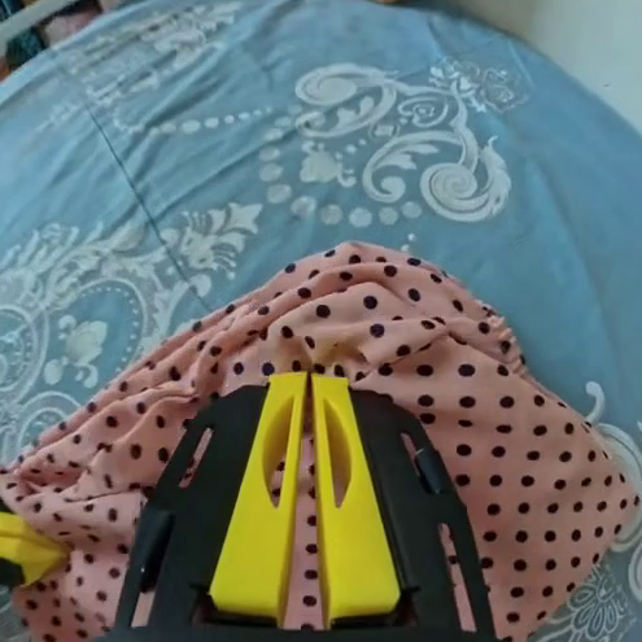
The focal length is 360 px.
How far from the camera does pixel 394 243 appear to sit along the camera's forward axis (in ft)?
0.970

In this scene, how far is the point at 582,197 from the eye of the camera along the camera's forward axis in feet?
1.052

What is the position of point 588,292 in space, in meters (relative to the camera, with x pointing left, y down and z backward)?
(-0.237, -0.035, -0.276)

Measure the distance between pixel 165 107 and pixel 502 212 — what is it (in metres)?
0.387

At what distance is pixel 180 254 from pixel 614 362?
0.378 m

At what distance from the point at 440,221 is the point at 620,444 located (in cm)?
24.0

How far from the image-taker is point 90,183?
0.333 m

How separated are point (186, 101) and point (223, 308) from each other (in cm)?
30.1

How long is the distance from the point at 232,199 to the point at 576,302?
313mm

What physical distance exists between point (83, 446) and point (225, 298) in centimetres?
14.9

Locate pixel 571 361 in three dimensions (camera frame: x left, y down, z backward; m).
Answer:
(-0.201, 0.024, -0.252)

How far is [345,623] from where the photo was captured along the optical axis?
51 mm

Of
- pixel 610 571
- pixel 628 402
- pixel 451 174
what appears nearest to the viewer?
pixel 610 571

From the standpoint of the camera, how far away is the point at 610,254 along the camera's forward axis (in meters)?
0.294

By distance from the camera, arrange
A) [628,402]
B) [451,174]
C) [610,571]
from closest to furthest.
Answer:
[610,571], [628,402], [451,174]

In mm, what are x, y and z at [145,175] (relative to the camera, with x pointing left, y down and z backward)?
(173, -152, -332)

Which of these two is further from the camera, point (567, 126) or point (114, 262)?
point (567, 126)

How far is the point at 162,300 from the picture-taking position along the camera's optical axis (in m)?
0.276

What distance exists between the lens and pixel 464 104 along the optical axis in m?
0.373

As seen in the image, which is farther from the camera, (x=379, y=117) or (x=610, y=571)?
(x=379, y=117)

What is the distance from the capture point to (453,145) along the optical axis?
0.344 metres

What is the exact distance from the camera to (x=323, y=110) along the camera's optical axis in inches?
14.38

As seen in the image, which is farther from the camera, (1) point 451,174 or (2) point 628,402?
(1) point 451,174
